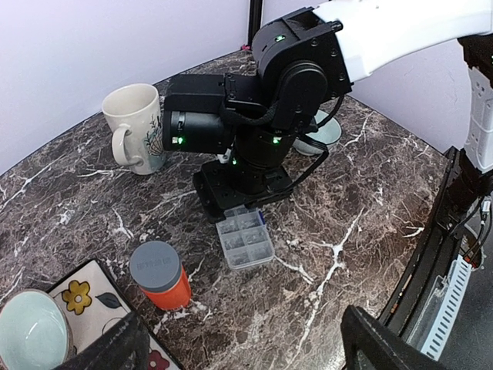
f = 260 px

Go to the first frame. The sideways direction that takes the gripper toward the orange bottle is left.
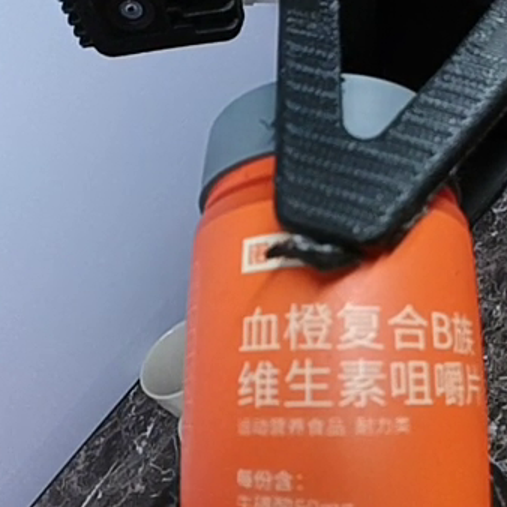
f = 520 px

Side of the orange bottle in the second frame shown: right.
